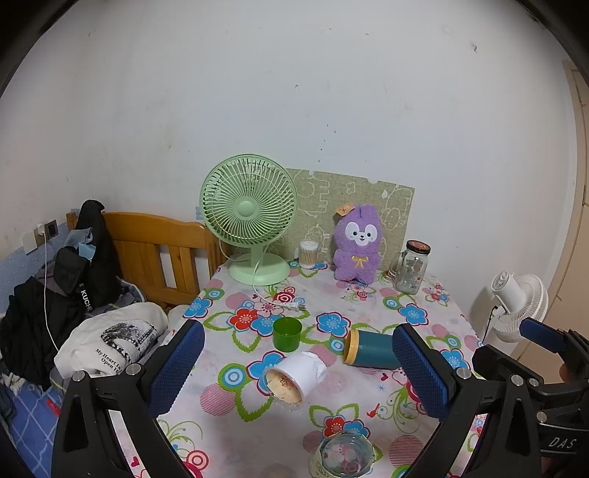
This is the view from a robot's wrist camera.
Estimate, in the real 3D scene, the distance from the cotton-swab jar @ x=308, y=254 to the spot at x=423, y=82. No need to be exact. 67 cm
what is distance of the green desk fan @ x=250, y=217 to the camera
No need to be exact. 46 cm
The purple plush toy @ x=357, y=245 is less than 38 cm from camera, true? No
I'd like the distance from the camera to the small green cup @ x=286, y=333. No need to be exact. 40 cm
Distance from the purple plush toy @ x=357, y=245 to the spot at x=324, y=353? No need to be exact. 32 cm
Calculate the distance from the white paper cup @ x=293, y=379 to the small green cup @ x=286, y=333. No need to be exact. 14 cm
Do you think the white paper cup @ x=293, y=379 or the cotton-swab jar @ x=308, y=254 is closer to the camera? The white paper cup
